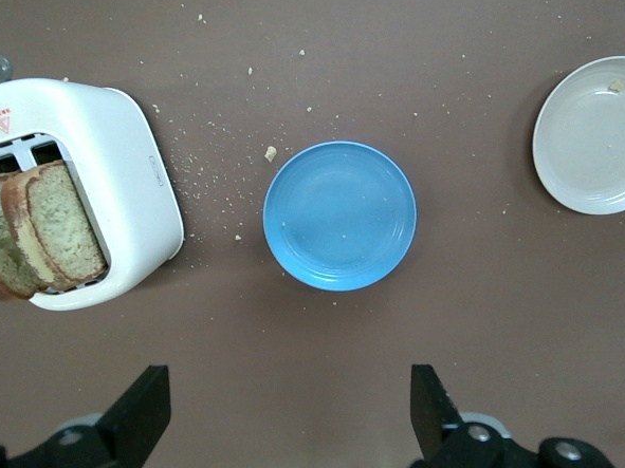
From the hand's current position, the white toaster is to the left.
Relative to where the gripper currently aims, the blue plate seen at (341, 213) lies four centimetres right and four centimetres up.
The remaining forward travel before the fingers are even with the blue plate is thirty-nine centimetres.
